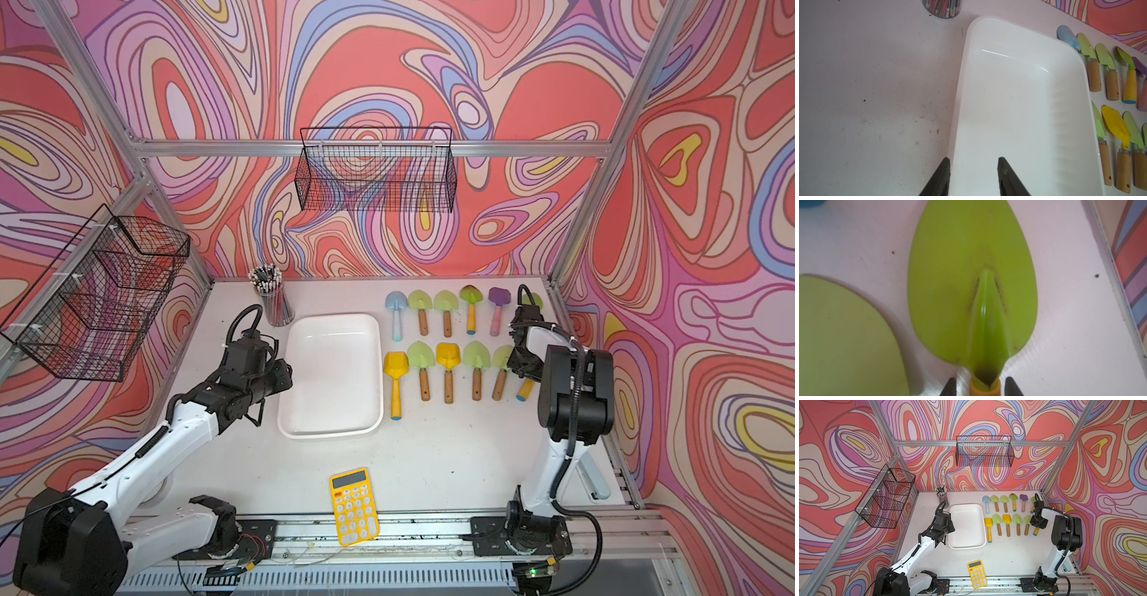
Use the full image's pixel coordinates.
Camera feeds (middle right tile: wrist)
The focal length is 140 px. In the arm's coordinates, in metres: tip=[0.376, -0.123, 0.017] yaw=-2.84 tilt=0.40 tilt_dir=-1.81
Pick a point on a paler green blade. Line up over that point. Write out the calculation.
Paler green blade: pixel (839, 343)
Where the gripper would land: (979, 379)
Error right in the image: about -0.078 m
Error up in the image: about 0.033 m
Image right, in the arm's axes = (cos(yaw), sin(yaw)) = (cos(-2.84), sin(-2.84)) = (-0.955, -0.297)
Image up, in the arm's axes = (-sin(yaw), cos(yaw)) = (0.297, -0.955)
Move = error right * image right + error up * image up = -0.078 * (-0.955, -0.297) + 0.033 * (0.297, -0.955) = (0.084, -0.008) m
Target = tip + move = (0.376, -0.123) + (0.084, -0.008) = (0.460, -0.131) m
Length of the move = sqrt(0.084^2 + (-0.008)^2) = 0.084 m
Lined up already (within 0.02 m)? 0.084 >= 0.02, so no
